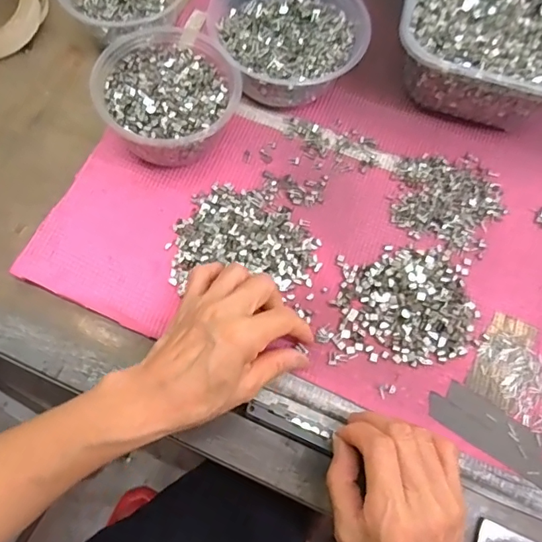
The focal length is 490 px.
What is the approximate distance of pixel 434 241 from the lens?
420 millimetres

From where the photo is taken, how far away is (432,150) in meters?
0.456

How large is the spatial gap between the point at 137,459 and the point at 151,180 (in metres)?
0.752

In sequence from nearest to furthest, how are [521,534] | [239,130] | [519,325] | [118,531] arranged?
1. [521,534]
2. [519,325]
3. [239,130]
4. [118,531]

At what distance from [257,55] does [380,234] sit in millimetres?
184

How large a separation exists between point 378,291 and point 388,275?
0.051ft

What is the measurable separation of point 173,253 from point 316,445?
18.5cm

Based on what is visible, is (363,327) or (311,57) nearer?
(363,327)

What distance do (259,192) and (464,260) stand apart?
0.596 ft

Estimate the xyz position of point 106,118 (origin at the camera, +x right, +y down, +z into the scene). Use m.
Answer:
(-0.128, -0.119, 0.377)

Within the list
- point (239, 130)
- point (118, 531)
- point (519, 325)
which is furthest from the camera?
point (118, 531)

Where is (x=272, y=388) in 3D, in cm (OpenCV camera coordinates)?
(0.1, 8.9, 36.5)

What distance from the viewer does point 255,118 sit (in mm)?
453

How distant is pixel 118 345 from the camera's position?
376 millimetres

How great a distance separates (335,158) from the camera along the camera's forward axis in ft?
1.457

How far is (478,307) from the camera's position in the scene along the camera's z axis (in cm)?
40.2

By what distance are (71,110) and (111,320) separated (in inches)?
8.50

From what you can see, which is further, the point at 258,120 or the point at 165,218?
the point at 258,120

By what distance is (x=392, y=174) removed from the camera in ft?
1.453

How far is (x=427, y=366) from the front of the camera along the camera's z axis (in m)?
0.378

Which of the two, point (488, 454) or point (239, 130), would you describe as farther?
point (239, 130)

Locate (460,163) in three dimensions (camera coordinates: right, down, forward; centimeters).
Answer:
(17.2, -9.7, 45.5)

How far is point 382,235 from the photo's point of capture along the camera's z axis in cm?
41.9
